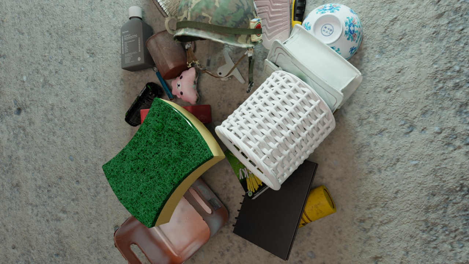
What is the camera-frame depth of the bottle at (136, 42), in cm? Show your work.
Opposite edges: (135, 6), (136, 70)
Physical span parallel to the image plane ≈ 18.4 cm
Apparent span = √((136 − 135)² + (70 − 6)²) = 64 px
Focal length ≈ 340 px
Distance = focal length × physical span / apparent span = 340 × 18.4 / 64 = 97.7 cm
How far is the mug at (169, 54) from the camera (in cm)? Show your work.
Opposite edges: (157, 32), (179, 76)
Physical span parallel to the image plane ≈ 13.1 cm
Apparent span = √((179 − 157)² + (76 − 32)²) = 49 px
Distance = focal length × physical span / apparent span = 340 × 13.1 / 49 = 90.9 cm
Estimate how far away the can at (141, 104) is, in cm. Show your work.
Opposite edges: (158, 84), (128, 124)
Physical span parallel to the image plane ≈ 14.3 cm
Apparent span = √((158 − 128)² + (124 − 84)²) = 50 px
Distance = focal length × physical span / apparent span = 340 × 14.3 / 50 = 97.2 cm
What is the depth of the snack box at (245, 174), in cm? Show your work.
Opposite edges: (224, 152), (265, 190)
Physical span parallel to the image plane ≈ 14.2 cm
Apparent span = √((265 − 224)² + (190 − 152)²) = 56 px
Distance = focal length × physical span / apparent span = 340 × 14.2 / 56 = 86.2 cm
